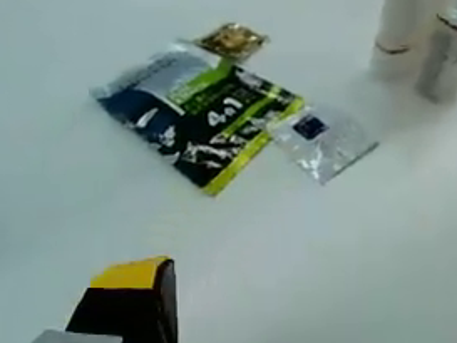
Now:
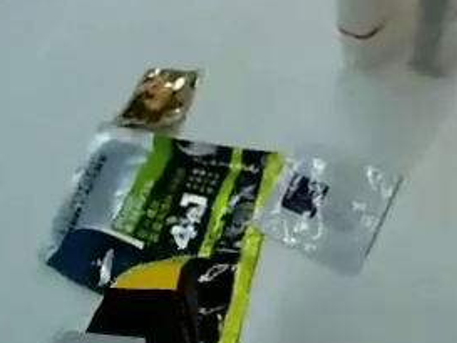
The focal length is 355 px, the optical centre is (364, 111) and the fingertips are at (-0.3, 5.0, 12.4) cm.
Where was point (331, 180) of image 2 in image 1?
[331, 125]
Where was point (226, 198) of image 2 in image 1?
[255, 110]
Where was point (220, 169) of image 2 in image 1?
[259, 94]
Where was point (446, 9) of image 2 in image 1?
[448, 50]
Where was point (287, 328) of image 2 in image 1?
[263, 198]
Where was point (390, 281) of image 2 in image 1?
[346, 198]
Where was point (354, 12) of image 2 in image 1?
[387, 32]
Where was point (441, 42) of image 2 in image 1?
[440, 76]
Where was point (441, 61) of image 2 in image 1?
[437, 91]
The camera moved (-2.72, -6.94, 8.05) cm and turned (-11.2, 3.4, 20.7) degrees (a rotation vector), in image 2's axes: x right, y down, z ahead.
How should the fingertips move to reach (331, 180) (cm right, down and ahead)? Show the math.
Match in image 1: (331, 125)
Lens distortion: small
Without the rotation = (331, 125) rotated by (11.2, -3.4, -20.7) degrees = (304, 71)
Shift in y = 71 − 180 = -109 px
Pixels from centre = 71 − 111 = -40 px
Depth = (focal length × move down − pixels from centre × move ahead) ÷ shift = (355 × (-6.94) − (-40) × 8.05) ÷ (-109) = (-2463.7 − (-322)) ÷ (-109) = -2141.7 ÷ (-109) = 19.6 cm
Right of the camera = (x − centre x) × depth ÷ focal length = (331 − 364) × 19.6 ÷ 355 = -1.8 cm
Down from the camera = (y − centre y) × depth ÷ focal length = (180 − 111) × 19.6 ÷ 355 = 3.8 cm
Offset = (right, down, depth) − fingertips = (-1.8, 3.8, 19.6) − (-0.3, 5.0, 12.4) = (-1.5, -1.2, 7.2) cm
Between the fingers? no
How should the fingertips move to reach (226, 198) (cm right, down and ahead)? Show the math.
Match in image 1: (255, 110)
Lens distortion: large, but it has little effect on this depth
Without the rotation = (255, 110) rotated by (11.2, -3.4, -20.7) degrees = (225, 85)
Shift in y = 85 − 198 = -113 px
Pixels from centre = 85 − 111 = -26 px
Depth = (focal length × move down − pixels from centre × move ahead) ÷ shift = (355 × (-6.94) − (-26) × 8.05) ÷ (-113) = (-2463.7 − (-209.3)) ÷ (-113) = -2254.4 ÷ (-113) = 20.0 cm
Right of the camera ≈ -8.4 cm
Down from the camera ≈ 5.3 cm
Offset = (right, down, depth) − fingertips = (-8.4, 5.3, 20.0) − (-0.3, 5.0, 12.4) = (-8.1, 0.3, 7.6) cm
Between the fingers? no
